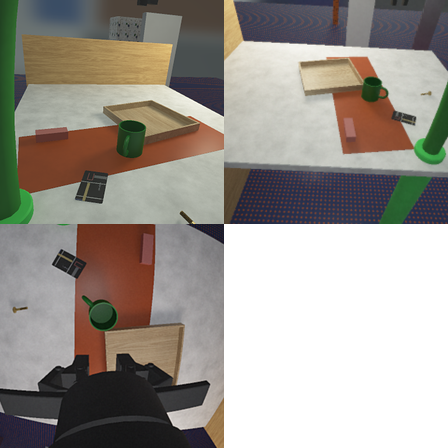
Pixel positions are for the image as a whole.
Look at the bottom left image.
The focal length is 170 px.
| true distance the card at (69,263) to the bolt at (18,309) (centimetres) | 19.8 |
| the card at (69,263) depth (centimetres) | 42.7 |
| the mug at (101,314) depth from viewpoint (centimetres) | 48.3 |
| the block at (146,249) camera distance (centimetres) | 42.0 |
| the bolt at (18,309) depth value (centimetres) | 43.2 |
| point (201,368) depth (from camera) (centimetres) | 61.1 |
